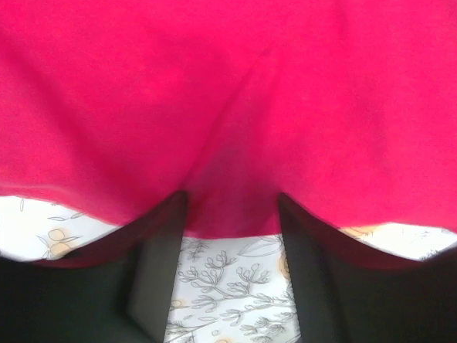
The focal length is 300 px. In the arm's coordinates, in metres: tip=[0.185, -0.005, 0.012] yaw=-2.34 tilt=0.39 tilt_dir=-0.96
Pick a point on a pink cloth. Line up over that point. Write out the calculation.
Pink cloth: pixel (330, 89)
Where the gripper would land: (229, 196)
Error right in the image ~ 0.042 m
Error up in the image ~ 0.053 m
Image right, in the arm's axes = (cos(yaw), sin(yaw)) = (cos(-2.34), sin(-2.34)) = (-0.696, -0.718)
Image up, in the arm's axes = (-sin(yaw), cos(yaw)) = (0.718, -0.696)
Move = error right * image right + error up * image up = 0.042 * (-0.696, -0.718) + 0.053 * (0.718, -0.696) = (0.009, -0.067) m
New position = tip + move = (0.185, -0.005) + (0.009, -0.067) = (0.194, -0.072) m
Length of the move = sqrt(0.009**2 + (-0.067)**2) = 0.068 m
Lined up already (within 0.02 m)? 0.068 >= 0.02, so no
